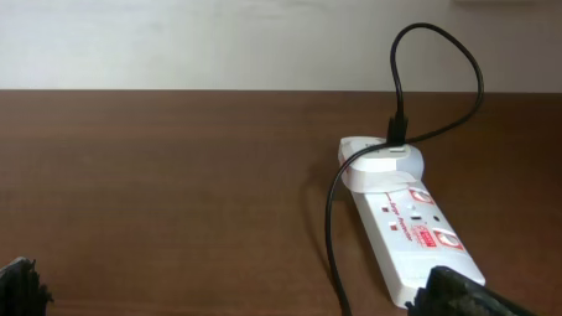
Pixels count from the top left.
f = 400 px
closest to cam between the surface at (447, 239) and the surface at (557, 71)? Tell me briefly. The surface at (447, 239) is closer to the camera.
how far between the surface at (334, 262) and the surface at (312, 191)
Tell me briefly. That's roughly 9 cm.
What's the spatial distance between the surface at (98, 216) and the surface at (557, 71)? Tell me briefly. Close to 70 cm.
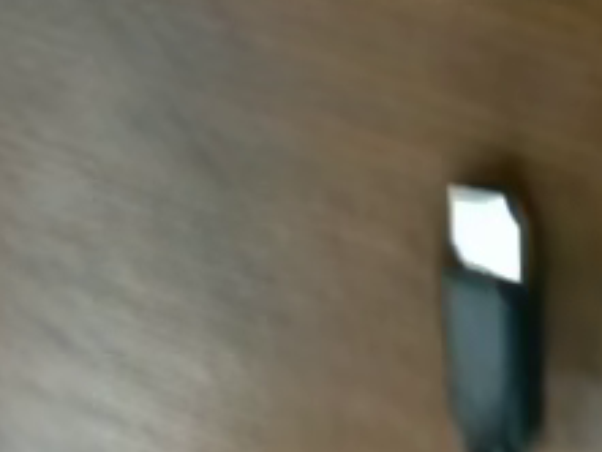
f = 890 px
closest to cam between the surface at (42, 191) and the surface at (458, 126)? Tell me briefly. The surface at (458, 126) is closer to the camera.
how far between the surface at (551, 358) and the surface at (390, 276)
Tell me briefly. That's roughly 2 cm.
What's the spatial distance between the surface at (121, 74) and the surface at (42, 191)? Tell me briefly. Close to 2 cm.
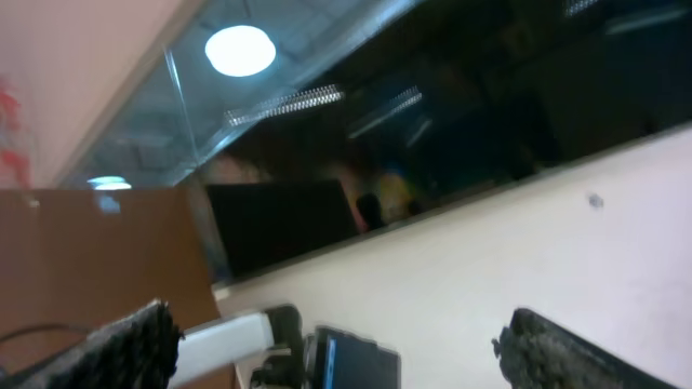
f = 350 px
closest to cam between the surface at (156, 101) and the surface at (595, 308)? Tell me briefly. The surface at (595, 308) is closer to the camera.
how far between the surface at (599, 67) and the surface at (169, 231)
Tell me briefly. That's roughly 96 cm.
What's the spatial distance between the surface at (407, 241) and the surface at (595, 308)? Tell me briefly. Close to 33 cm.
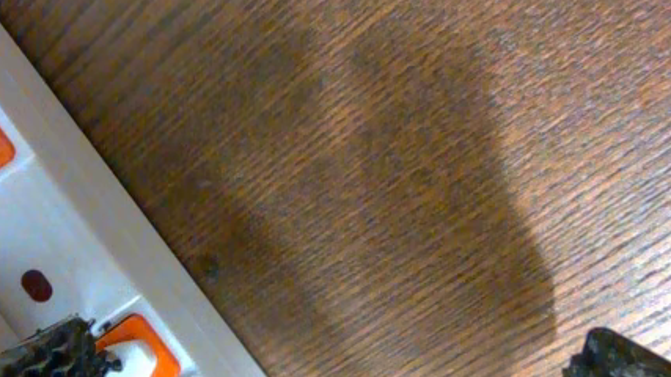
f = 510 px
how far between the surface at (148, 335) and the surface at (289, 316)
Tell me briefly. That's roughly 3 cm.
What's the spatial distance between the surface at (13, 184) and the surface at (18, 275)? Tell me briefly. Close to 2 cm.
